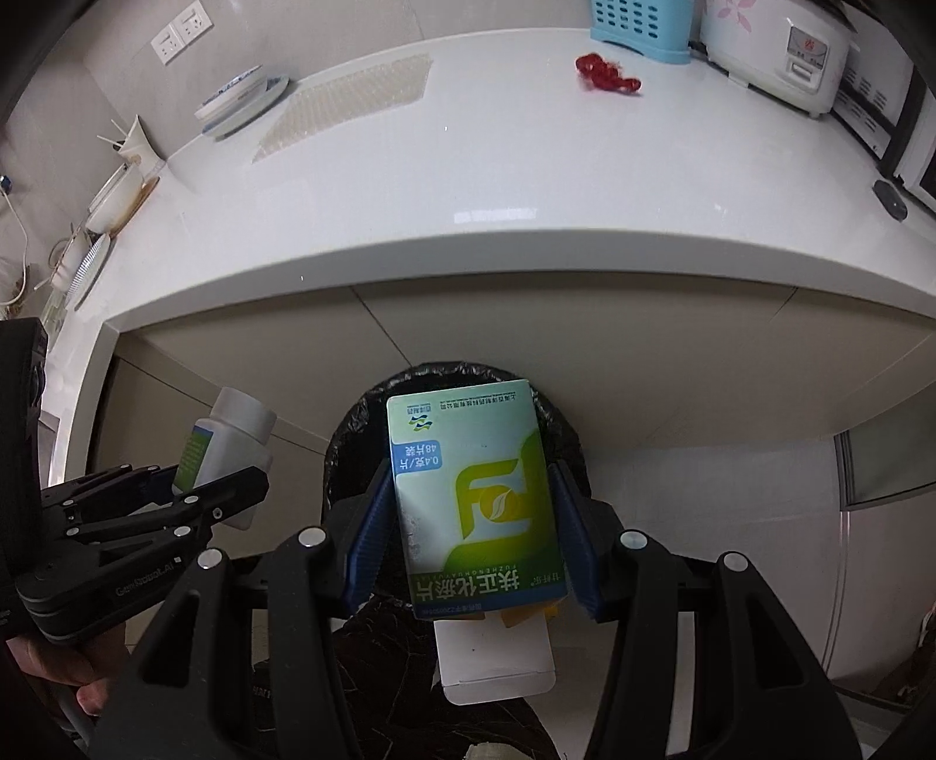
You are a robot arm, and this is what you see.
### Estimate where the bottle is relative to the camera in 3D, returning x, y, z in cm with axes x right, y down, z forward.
(-12.0, 2.8, 14.3)

